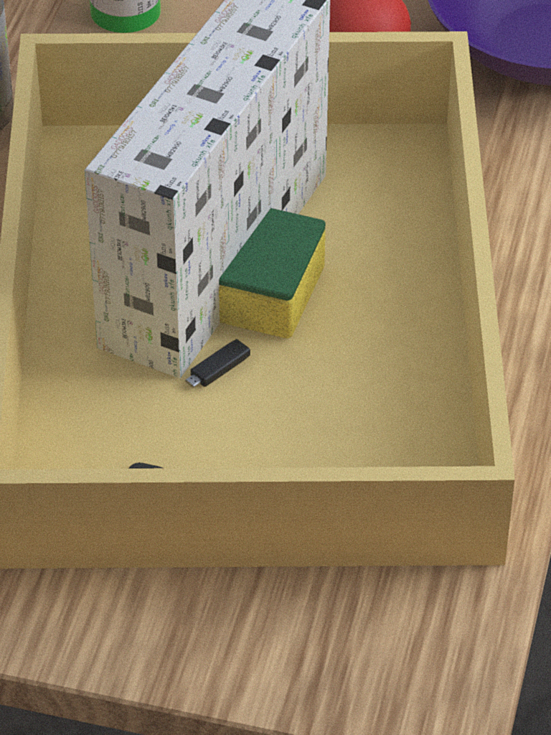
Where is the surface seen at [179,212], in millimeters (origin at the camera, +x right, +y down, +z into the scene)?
(-56, -90, 1403)

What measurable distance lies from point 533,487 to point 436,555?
8.7 centimetres

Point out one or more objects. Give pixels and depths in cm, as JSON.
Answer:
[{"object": "box", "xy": [204, 174], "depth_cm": 142.2}]

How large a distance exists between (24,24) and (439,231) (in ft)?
1.201

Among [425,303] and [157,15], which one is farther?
[157,15]

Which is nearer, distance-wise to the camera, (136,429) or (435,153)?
(136,429)

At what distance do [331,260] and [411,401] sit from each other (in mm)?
134

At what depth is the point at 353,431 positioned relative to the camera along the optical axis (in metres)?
1.468

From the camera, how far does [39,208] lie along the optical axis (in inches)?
63.22

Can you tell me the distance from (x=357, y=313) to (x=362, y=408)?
0.083m

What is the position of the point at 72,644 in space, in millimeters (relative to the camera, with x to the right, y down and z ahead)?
(-114, 156, 1360)

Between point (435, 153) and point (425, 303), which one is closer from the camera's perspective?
point (425, 303)

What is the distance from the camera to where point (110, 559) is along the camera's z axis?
1.392 meters

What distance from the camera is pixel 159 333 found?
147.7 centimetres

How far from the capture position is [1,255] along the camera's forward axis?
1.470 meters

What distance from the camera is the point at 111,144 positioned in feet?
4.665

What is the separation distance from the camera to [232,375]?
1.500 metres

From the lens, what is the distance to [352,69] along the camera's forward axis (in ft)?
5.352
